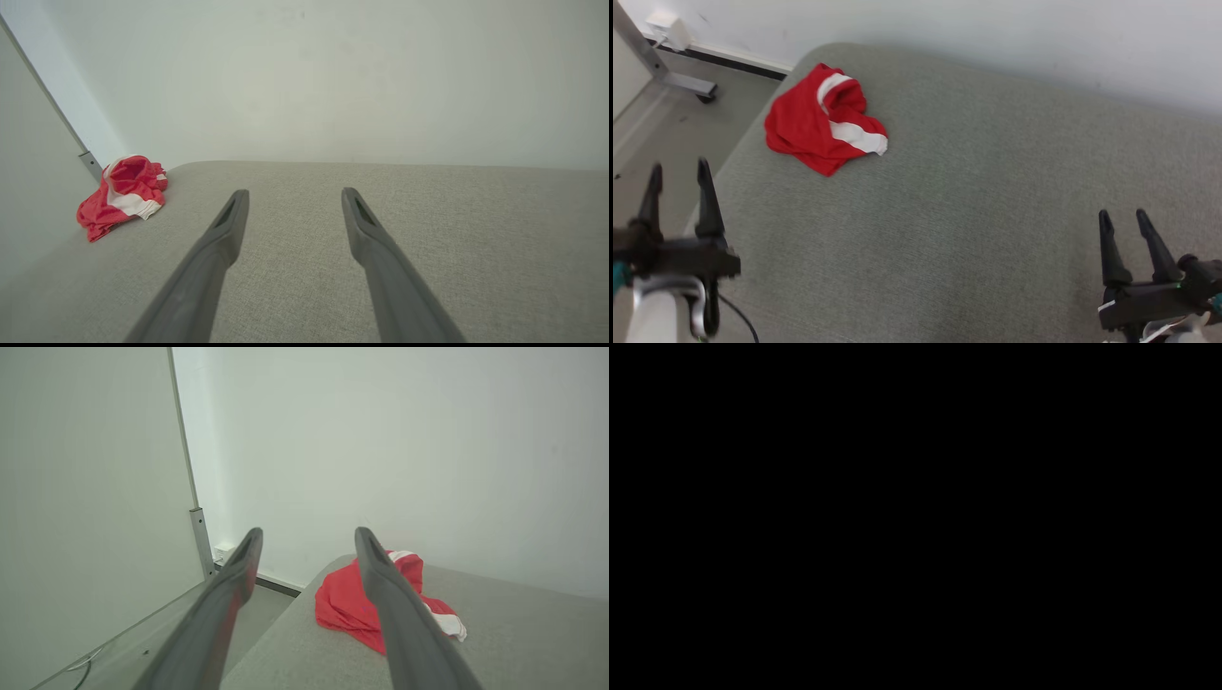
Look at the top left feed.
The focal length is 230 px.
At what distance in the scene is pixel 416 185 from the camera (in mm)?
283

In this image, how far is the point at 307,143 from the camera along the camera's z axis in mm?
590

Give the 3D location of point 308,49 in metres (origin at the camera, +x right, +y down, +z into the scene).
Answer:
(0.009, -0.281, 0.469)

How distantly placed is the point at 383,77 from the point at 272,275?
1.338 ft

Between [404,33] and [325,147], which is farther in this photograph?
[325,147]

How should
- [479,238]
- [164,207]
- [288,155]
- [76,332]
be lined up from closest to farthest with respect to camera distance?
[479,238] < [76,332] < [164,207] < [288,155]

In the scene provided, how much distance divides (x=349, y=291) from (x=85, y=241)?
1.435 ft

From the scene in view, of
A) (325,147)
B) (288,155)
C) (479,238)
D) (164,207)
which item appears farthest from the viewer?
(288,155)

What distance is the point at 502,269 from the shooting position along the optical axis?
0.556 feet

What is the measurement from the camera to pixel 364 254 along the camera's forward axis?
0.08 metres

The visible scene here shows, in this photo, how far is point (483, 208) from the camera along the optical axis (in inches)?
8.88

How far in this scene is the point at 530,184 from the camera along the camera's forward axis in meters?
0.24

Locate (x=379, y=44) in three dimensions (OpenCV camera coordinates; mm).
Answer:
(136, -257, 413)

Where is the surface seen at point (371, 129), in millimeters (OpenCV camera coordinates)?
(145, -125, 502)

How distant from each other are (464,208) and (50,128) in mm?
1258

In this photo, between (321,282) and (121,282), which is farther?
(121,282)

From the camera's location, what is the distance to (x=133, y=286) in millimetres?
250

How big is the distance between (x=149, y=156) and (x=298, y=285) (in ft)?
3.25

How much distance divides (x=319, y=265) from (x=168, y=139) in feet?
2.70

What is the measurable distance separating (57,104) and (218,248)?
1.21 m

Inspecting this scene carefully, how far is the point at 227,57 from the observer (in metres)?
0.56

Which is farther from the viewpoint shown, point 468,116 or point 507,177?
point 468,116

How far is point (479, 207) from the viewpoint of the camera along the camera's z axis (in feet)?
0.75
